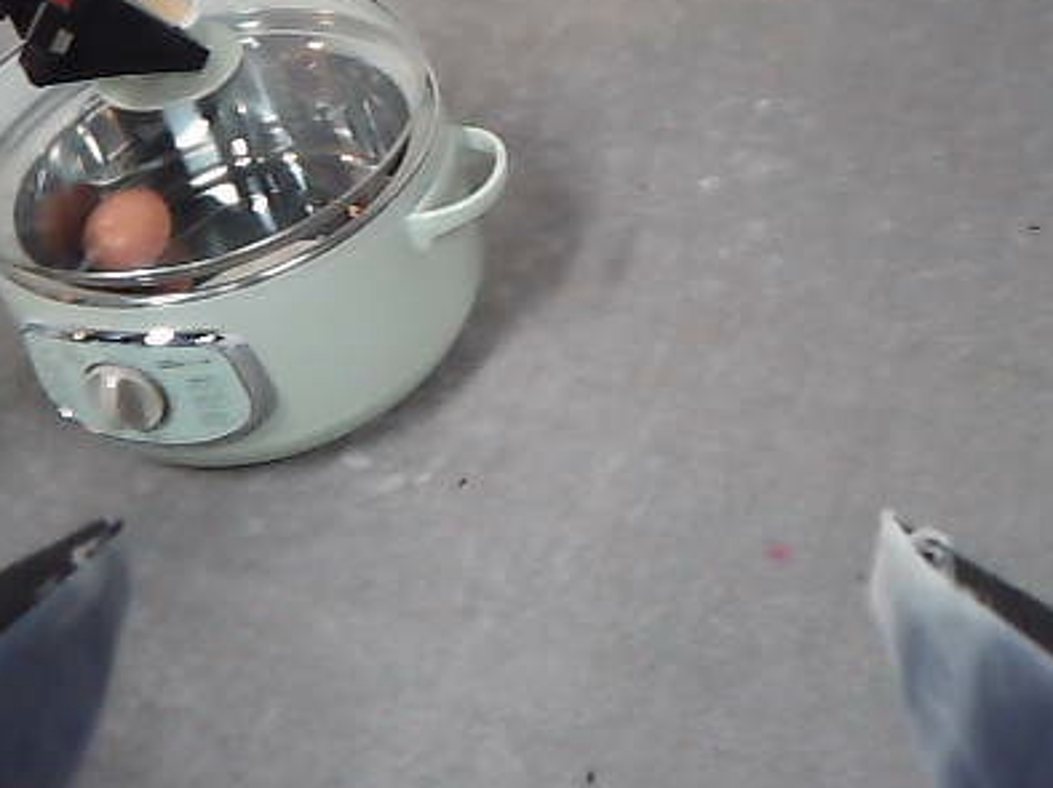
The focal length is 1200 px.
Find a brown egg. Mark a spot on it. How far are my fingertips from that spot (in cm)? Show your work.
Where the fingertips would meet: at (525, 552), depth ~ 13.4 cm
Brown egg: at (132, 225), depth ~ 64.4 cm
Forward = object depth - fingertip depth = 64.4 - 13.4 = 51.0 cm
Right of the fingertips ~ -21.0 cm
Down from the fingertips ~ -7.6 cm
Straight-line distance = sqrt(forward**2 + right**2 + down**2) = sqrt(51.0**2 + (-21.0)**2 + (-7.6)**2) = 55.7 cm
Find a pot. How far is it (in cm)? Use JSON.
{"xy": [255, 287], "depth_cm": 52.3}
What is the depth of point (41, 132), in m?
0.64
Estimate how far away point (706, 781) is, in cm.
48.0
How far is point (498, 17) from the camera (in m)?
0.88
